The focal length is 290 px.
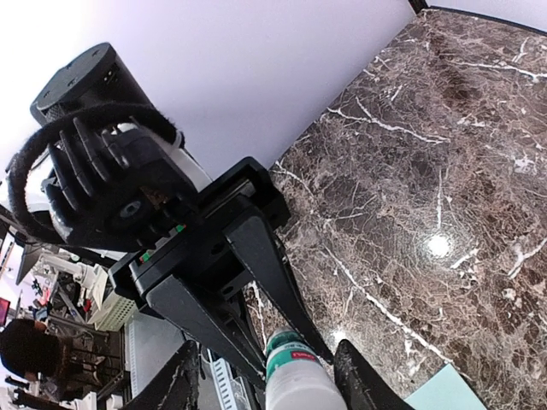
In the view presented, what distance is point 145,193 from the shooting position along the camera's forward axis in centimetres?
7.7

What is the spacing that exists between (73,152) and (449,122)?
454 millimetres

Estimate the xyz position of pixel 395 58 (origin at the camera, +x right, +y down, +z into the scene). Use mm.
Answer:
(263, -298, 502)

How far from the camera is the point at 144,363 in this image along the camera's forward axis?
0.66m

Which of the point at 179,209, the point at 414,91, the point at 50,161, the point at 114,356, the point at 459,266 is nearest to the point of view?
the point at 50,161

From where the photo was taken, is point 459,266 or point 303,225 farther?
point 303,225

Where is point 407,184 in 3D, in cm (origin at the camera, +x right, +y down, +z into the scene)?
(20.0, -3.1, 38.1)

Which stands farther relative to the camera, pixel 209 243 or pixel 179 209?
pixel 209 243

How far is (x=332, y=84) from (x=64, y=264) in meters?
1.29

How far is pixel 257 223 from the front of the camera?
0.13 meters

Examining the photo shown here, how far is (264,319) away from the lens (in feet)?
1.50

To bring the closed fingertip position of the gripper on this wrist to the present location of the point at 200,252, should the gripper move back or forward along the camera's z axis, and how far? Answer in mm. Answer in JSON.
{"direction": "forward", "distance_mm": 41}

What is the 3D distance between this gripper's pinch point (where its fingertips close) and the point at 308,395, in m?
0.03

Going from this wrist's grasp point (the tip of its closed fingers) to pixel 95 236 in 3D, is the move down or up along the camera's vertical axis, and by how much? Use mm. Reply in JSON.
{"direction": "up", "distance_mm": 43}

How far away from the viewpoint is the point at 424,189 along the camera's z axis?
35.8 cm

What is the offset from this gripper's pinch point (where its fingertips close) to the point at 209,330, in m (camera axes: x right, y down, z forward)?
(-0.025, 0.002, 0.025)

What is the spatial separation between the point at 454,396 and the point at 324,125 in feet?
1.68

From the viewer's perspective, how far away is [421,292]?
0.995 feet

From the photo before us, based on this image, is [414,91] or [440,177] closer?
[440,177]

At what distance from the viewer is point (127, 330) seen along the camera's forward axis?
80.5cm

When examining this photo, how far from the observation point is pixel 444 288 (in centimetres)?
28.4

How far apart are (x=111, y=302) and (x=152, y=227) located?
82.7cm

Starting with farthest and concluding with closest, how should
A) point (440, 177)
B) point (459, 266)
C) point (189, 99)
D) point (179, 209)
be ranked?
1. point (189, 99)
2. point (440, 177)
3. point (459, 266)
4. point (179, 209)

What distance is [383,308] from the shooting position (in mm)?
330

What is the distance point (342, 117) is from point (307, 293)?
33.6 centimetres

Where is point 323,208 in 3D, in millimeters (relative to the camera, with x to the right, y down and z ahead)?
(96, 5, 477)
